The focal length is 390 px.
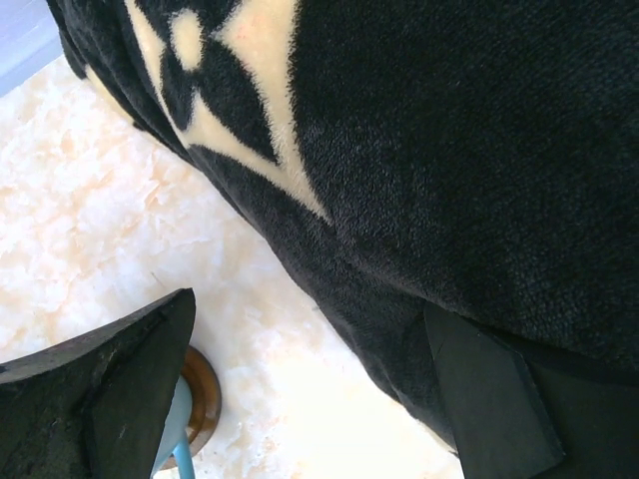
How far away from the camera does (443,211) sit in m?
0.101

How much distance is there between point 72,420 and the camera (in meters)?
0.074

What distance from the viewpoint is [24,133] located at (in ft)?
1.223

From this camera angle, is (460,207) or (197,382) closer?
(460,207)

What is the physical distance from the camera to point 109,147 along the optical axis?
0.365 m

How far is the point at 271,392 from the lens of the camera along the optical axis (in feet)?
1.099

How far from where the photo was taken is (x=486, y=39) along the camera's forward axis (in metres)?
0.083

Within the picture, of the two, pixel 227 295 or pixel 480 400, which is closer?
pixel 480 400

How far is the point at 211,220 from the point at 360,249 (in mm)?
253

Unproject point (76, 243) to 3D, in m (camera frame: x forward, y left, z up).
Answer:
(0.359, 0.225, -0.001)

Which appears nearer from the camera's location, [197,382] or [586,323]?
[586,323]

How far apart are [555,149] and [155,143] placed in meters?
0.353

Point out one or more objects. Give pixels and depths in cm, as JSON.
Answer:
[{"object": "blue cup", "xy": [177, 420], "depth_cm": 28.2}]

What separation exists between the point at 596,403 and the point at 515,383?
0.079 ft

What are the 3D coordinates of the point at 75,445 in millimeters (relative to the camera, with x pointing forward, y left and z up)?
(75, 47, -39)

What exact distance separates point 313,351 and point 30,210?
29.7 cm

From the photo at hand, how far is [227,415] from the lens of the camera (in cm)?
33.6

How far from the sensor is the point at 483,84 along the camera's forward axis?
0.284 feet
